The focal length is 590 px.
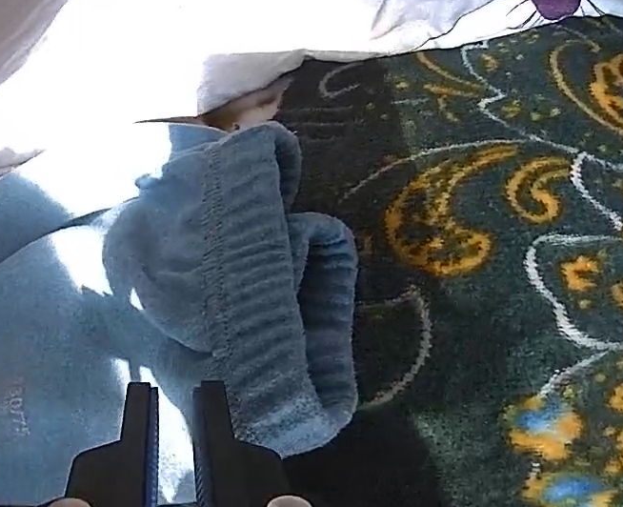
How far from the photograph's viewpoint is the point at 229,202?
15.6 cm

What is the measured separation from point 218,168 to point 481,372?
0.095m

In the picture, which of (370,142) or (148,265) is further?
(370,142)

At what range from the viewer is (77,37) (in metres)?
0.363

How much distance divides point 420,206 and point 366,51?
0.283 ft

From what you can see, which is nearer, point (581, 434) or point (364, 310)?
point (581, 434)

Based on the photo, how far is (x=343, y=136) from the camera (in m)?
0.234

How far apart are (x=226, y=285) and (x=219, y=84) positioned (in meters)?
0.154

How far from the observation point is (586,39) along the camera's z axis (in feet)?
0.748

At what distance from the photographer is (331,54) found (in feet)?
0.825

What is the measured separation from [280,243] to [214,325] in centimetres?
2.7

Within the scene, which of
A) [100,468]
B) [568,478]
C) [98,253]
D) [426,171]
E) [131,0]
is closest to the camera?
[100,468]

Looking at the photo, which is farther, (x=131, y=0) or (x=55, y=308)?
(x=131, y=0)

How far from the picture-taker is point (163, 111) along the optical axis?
269 millimetres

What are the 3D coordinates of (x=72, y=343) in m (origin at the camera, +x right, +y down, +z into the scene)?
(-0.063, 0.025, 0.146)

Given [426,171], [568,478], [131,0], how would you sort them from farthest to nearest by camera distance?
[131,0] > [426,171] > [568,478]

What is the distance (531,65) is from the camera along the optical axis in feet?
0.747

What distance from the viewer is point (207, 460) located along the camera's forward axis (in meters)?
0.092

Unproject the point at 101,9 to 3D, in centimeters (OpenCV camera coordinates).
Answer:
(-14.7, -18.2, 38.3)

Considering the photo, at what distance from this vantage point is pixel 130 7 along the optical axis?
36.6 centimetres

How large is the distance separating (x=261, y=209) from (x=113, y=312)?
48 mm

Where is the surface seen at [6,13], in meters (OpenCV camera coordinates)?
(-0.289, -0.240, 0.483)

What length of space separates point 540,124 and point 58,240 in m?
0.174
